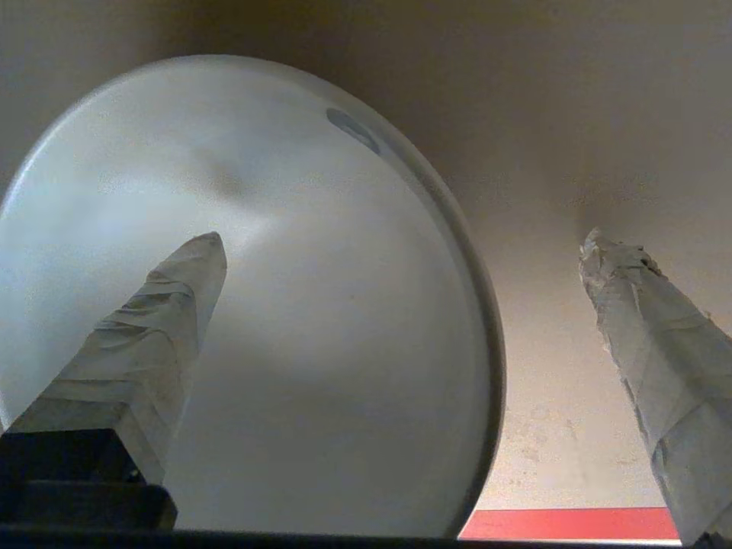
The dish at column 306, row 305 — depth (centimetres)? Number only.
13.6
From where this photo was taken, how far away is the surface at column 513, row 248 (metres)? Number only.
0.140
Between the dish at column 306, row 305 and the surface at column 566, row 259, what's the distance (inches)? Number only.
2.9
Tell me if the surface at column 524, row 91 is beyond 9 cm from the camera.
Yes.
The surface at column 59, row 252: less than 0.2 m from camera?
Yes.
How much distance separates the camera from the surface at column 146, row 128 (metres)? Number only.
0.114
